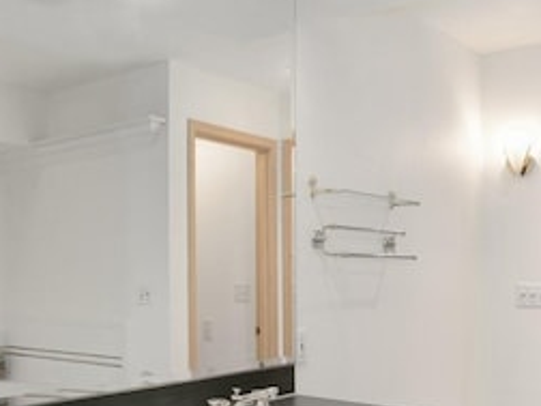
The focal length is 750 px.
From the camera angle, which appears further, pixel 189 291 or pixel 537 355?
pixel 537 355

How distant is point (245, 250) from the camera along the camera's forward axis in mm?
2483

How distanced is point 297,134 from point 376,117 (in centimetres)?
62

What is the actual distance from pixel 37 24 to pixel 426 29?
7.30ft

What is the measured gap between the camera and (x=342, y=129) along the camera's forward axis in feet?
9.92

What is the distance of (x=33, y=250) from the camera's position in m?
1.73

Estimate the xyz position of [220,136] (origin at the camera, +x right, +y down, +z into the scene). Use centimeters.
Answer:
(-17, -21, 240)

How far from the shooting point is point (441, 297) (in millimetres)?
3681

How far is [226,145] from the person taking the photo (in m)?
2.43

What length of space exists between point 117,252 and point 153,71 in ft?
1.77

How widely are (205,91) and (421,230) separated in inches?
60.9

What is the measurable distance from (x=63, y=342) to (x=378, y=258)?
170 centimetres

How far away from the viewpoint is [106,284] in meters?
1.92

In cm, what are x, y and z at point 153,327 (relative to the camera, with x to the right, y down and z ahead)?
(-33, 35, 205)

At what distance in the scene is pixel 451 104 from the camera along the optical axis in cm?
387

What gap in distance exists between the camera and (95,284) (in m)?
1.89

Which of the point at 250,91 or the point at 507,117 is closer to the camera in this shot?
the point at 250,91

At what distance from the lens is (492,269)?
4036mm

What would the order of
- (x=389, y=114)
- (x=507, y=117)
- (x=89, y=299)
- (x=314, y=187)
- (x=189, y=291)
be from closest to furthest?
(x=89, y=299) → (x=189, y=291) → (x=314, y=187) → (x=389, y=114) → (x=507, y=117)

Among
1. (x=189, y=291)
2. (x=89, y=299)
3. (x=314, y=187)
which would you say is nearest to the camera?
(x=89, y=299)

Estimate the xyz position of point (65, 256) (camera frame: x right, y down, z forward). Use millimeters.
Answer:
(-510, 132, 1812)

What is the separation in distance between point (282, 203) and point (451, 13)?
142cm

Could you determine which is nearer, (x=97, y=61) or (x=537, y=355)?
(x=97, y=61)
